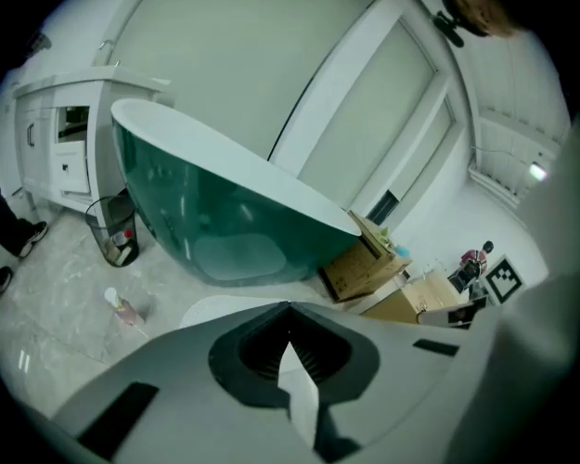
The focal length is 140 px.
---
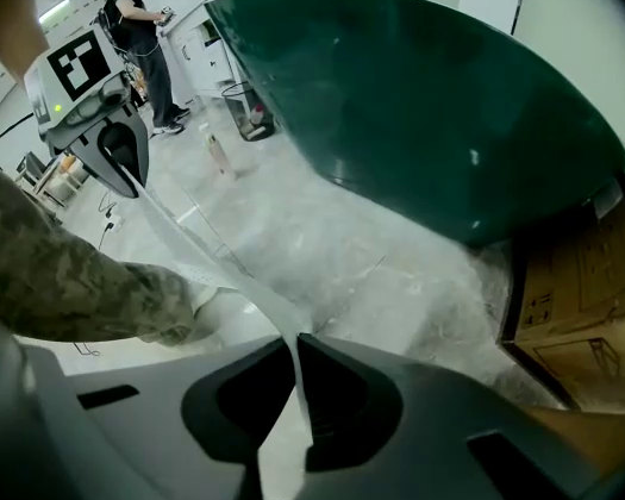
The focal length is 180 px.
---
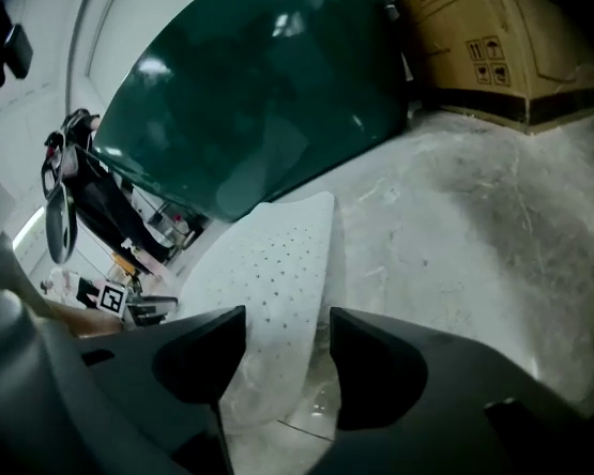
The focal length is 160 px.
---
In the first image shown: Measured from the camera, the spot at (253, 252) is 490mm away.
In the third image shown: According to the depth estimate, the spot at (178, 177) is 414mm from the camera.
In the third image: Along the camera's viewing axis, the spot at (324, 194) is 346mm out.
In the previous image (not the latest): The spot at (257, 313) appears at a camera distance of 466mm.
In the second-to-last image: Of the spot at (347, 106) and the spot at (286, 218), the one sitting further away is the spot at (286, 218).
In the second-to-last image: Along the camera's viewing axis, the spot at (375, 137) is 381mm out.
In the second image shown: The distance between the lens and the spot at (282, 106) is 435mm.
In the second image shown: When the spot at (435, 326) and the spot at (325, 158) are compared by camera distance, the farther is the spot at (325, 158).
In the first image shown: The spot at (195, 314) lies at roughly 487mm from the camera.
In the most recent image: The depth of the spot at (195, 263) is 554mm.
